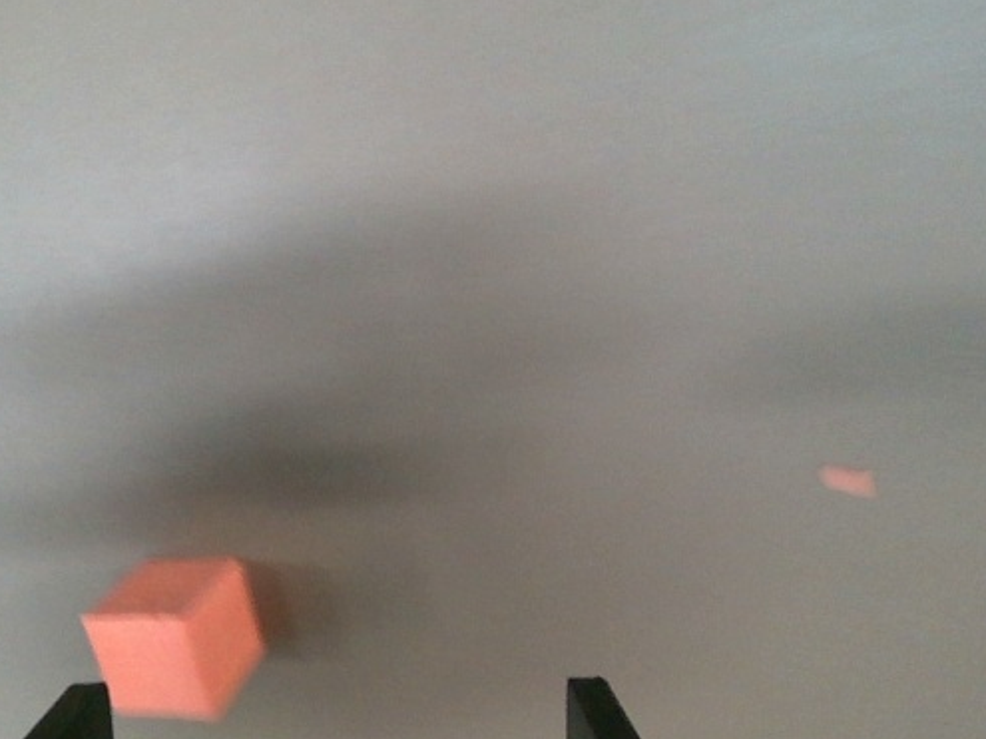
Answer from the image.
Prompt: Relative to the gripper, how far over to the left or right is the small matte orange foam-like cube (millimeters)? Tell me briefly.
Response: 90 mm left, roughly.

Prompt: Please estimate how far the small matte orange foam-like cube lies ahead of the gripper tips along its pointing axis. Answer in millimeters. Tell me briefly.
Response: Approximately 197 mm.

